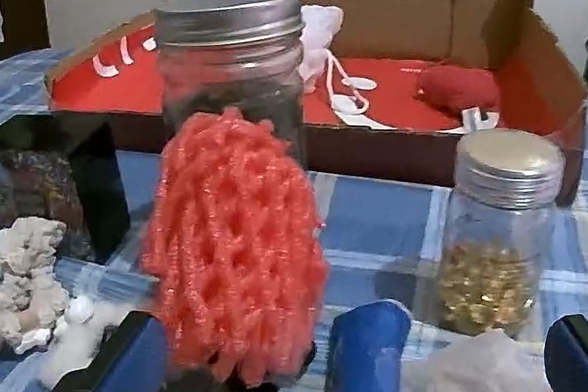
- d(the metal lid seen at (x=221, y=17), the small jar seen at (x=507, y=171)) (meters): 0.109
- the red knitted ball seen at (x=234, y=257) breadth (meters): 0.054
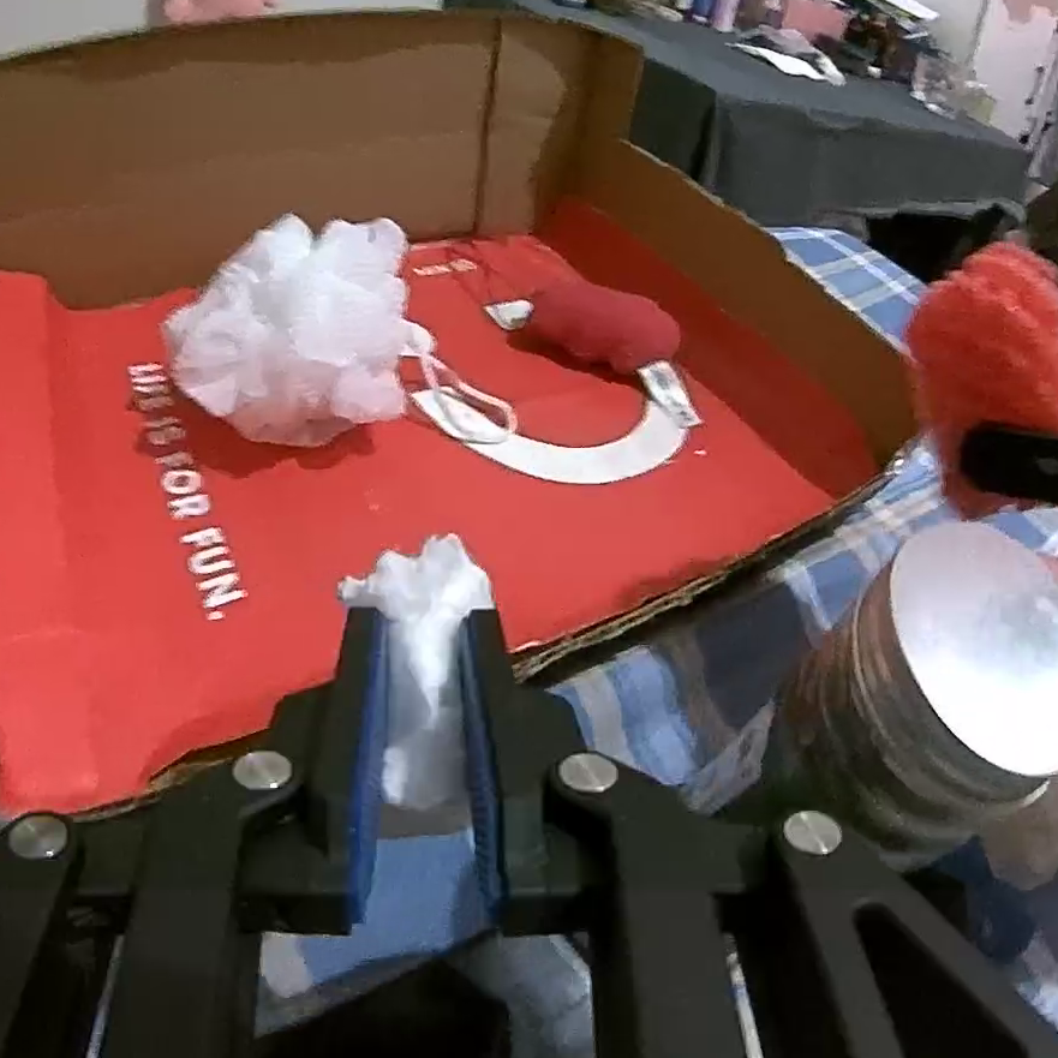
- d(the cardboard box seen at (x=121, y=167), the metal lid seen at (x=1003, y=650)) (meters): 0.358
